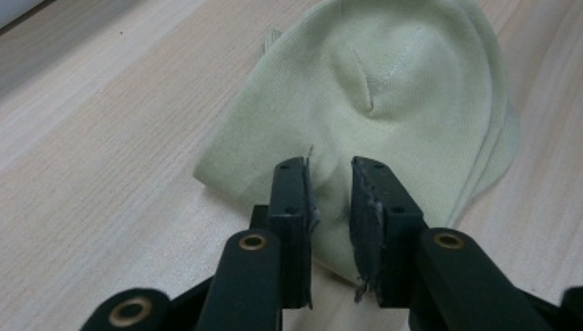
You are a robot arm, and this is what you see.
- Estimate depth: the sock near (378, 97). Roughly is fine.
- 109 millimetres
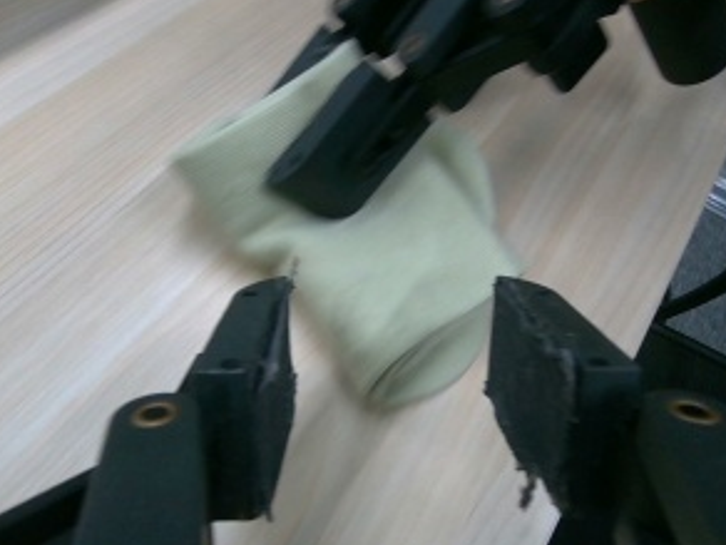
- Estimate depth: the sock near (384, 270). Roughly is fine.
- 144 millimetres
